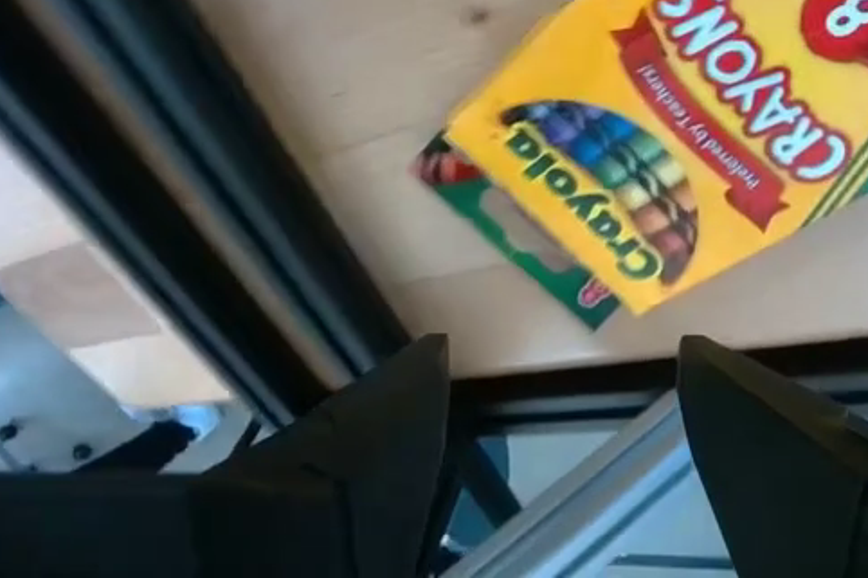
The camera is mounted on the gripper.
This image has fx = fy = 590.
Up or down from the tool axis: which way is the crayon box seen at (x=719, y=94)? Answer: up
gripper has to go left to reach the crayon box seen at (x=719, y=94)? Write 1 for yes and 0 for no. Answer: 0
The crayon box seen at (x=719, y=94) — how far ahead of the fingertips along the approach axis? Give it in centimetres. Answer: 3.0
